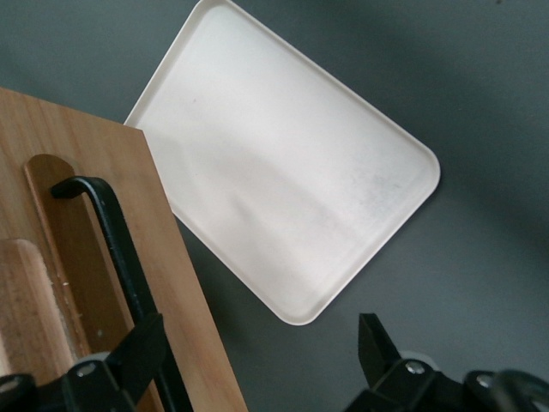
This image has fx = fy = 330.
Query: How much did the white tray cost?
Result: Can't tell from the photo
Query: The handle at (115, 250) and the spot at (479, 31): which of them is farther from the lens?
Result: The spot at (479, 31).
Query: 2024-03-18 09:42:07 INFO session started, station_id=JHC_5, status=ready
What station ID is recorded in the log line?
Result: The station ID in the log is JHC_5.
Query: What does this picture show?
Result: An empty white tray with rounded corners lies on a dark grey surface, next to a wooden object with a black handle, with black gripper parts at the bottom edge.
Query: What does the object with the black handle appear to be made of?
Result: Wood
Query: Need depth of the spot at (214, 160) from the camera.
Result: 44.5 cm.
